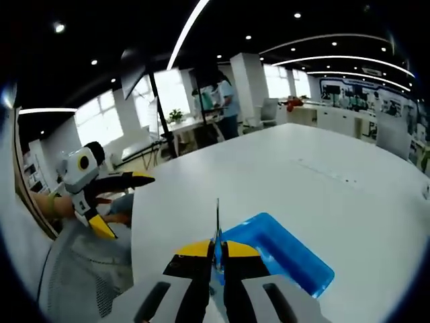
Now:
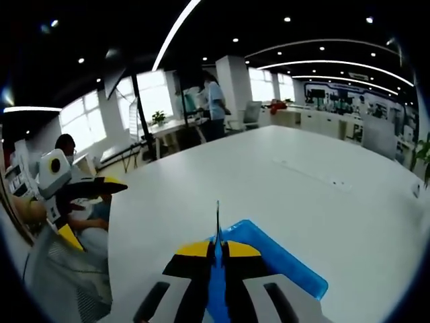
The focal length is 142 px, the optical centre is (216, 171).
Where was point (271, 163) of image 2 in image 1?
[288, 161]
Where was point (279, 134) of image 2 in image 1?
[296, 132]
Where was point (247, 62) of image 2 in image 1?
[262, 58]
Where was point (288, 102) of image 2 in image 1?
[304, 99]
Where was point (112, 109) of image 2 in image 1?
[129, 108]
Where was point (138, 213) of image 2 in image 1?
[161, 207]
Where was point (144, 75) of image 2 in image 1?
[160, 74]
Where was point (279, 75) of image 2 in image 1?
[294, 71]
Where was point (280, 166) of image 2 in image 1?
[297, 164]
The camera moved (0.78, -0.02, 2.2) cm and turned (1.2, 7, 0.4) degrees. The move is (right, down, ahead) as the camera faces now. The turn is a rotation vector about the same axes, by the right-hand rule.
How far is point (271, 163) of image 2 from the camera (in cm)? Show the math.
Same point in image 1: (288, 161)
Lens distortion: too large to triangulate
Estimated depth ≈ 47.7 cm
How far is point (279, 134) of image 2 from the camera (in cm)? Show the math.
Same point in image 1: (296, 132)
Lens distortion: too large to triangulate
Estimated depth ≈ 80.4 cm
